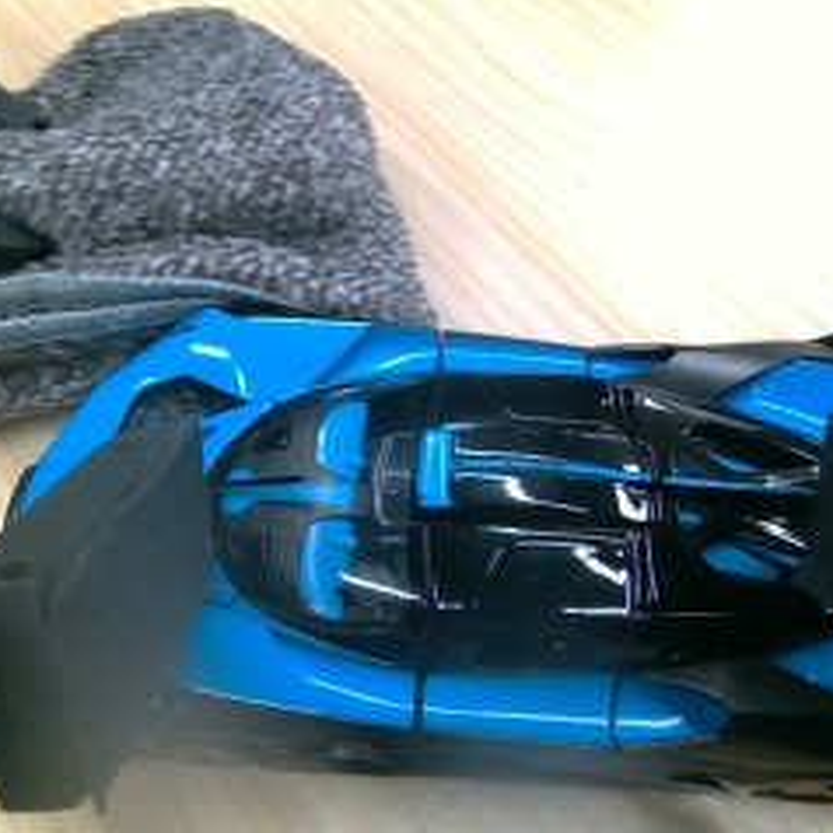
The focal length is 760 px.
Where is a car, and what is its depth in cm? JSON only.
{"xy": [516, 509], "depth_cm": 9.7}
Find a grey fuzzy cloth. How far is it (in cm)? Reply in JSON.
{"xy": [201, 190], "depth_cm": 12.2}
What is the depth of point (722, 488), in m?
0.10
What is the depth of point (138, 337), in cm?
12.4
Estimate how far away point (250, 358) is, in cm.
11.9
